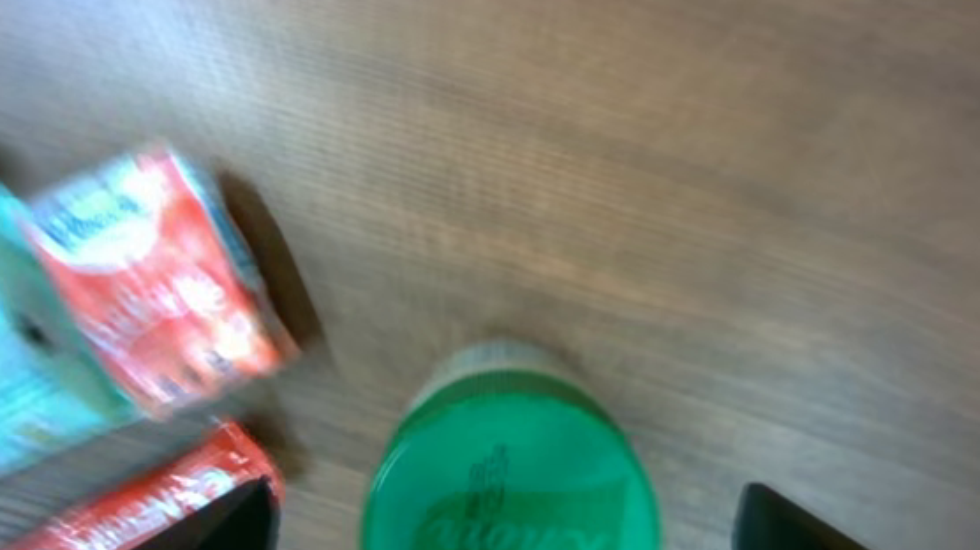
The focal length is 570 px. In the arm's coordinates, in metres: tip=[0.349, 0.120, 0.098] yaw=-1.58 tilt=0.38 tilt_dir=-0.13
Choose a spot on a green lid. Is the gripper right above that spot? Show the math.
Green lid: at (513, 524)
Spot straight below the gripper: (500, 465)
Error right in the image ~ 0.003 m
Error up in the image ~ -0.013 m
Image right, in the arm's axes = (cos(yaw), sin(yaw)) = (cos(-1.58), sin(-1.58)) = (-0.009, -1.000)
Image up, in the arm's axes = (-sin(yaw), cos(yaw)) = (1.000, -0.009)
Move = error right * image right + error up * image up = 0.003 * (-0.009, -1.000) + (-0.013) * (1.000, -0.009) = (-0.013, -0.003) m
Goal = tip + move = (0.349, 0.120) + (-0.013, -0.003) = (0.336, 0.117) m
Distance to move = sqrt((-0.013)**2 + (-0.003)**2) = 0.013 m
Lined up (within 0.02 m)? 0.013 < 0.02, so yes
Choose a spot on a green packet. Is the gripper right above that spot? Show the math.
Green packet: at (36, 399)
Spot straight below the gripper: (500, 465)
Error right in the image ~ -0.139 m
Error up in the image ~ -0.001 m
Image right, in the arm's axes = (cos(yaw), sin(yaw)) = (cos(-1.58), sin(-1.58)) = (-0.009, -1.000)
Image up, in the arm's axes = (-sin(yaw), cos(yaw)) = (1.000, -0.009)
Move = error right * image right + error up * image up = -0.139 * (-0.009, -1.000) + (-0.001) * (1.000, -0.009) = (0.000, 0.139) m
Goal = tip + move = (0.349, 0.120) + (0.000, 0.139) = (0.349, 0.259) m
Distance to move = sqrt(0.000**2 + 0.139**2) = 0.139 m
Lined up (within 0.02 m)? 0.139 >= 0.02, so no
